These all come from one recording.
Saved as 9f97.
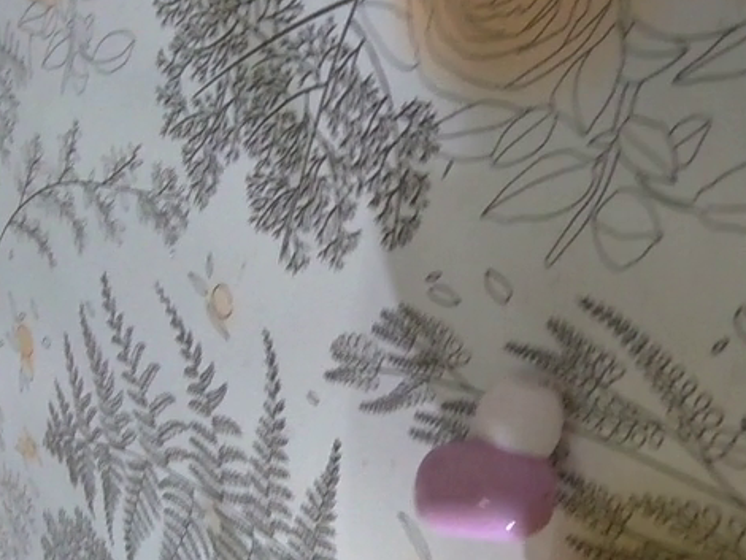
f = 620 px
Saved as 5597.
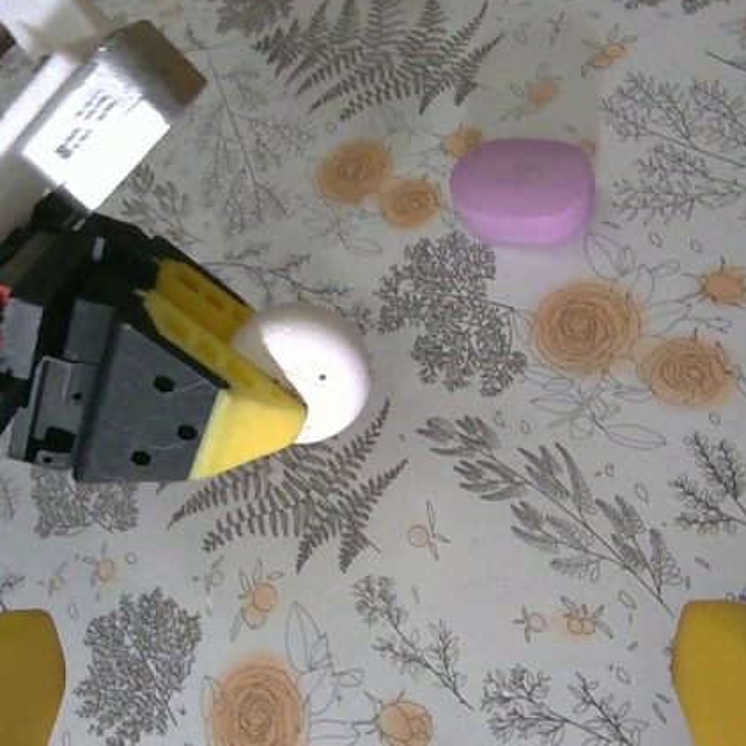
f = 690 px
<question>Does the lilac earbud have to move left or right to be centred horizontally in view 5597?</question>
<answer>Left</answer>
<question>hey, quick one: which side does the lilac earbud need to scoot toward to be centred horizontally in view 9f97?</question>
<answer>Left</answer>
